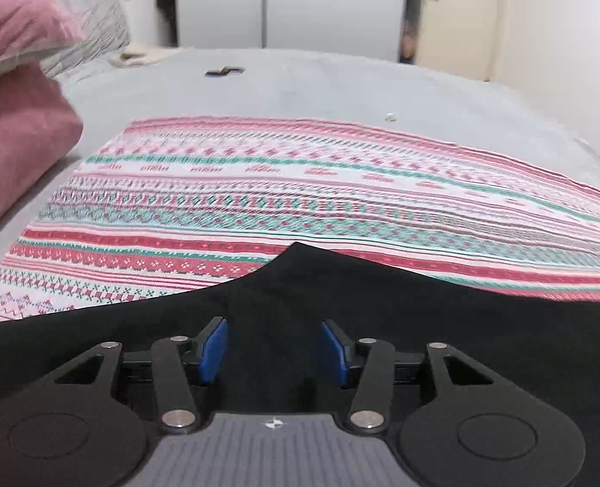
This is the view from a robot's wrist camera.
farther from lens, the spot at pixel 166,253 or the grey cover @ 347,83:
the grey cover @ 347,83
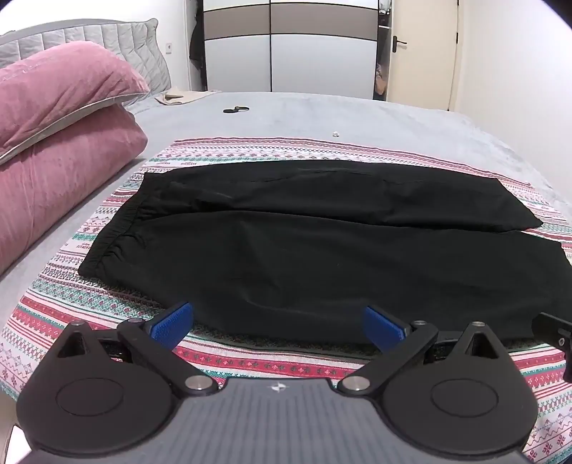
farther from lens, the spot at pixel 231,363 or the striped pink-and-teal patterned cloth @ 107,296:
the striped pink-and-teal patterned cloth @ 107,296
